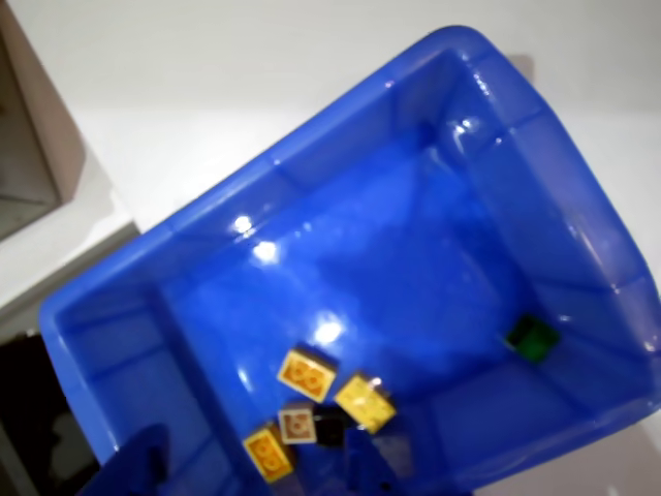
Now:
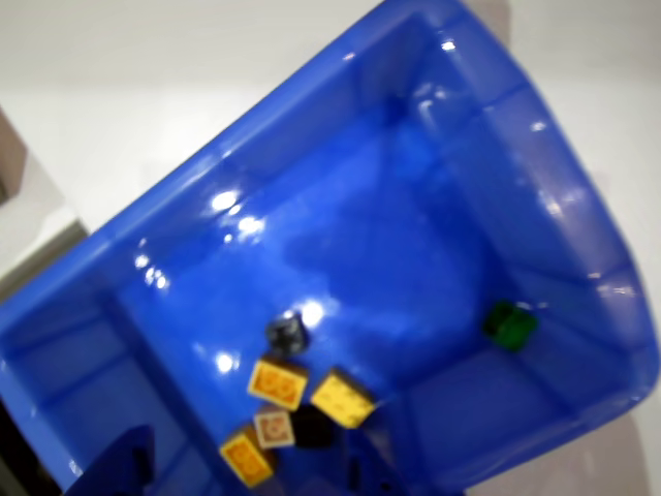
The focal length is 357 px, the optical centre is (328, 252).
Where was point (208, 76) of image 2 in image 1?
[261, 101]
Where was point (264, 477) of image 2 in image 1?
[284, 474]
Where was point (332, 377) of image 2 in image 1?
[356, 379]
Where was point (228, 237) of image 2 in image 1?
[264, 246]
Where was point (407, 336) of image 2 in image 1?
[430, 347]
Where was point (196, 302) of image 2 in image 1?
[233, 302]
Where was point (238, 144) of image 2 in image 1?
[290, 154]
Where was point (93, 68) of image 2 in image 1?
[161, 89]
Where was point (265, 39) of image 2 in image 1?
[315, 71]
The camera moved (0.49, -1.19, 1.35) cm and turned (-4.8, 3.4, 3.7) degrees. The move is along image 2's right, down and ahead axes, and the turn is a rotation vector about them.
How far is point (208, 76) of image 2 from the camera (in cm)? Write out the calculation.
Same point in image 1: (261, 101)
Lens distortion: small
With the camera's turn undone = (261, 101) rotated by (4.8, -3.4, -3.7) degrees = (224, 68)
Parallax in x = 224 − 208 = 16 px
Pixels from centre = 224 − 328 = -104 px
Depth = (focal length × move right − pixels from centre × move ahead) / parallax = (357 × 0.49 − (-104) × 1.35) / 16 = (174.93 − (-140.4)) / 16 = 315.33 / 16 = 19.7 cm
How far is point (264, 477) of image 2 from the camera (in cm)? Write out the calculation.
Same point in image 1: (284, 474)
Lens distortion: small
With the camera's turn undone = (284, 474) rotated by (4.8, -3.4, -3.7) degrees = (278, 439)
Parallax in y = 439 − 477 = -38 px
Pixels from centre = 439 − 252 = 187 px
Depth = (focal length × move down − pixels from centre × move ahead) / parallax = (357 × (-1.19) − 187 × 1.35) / (-38) = (-424.83 − 252.45) / (-38) = -677.28 / (-38) = 17.8 cm
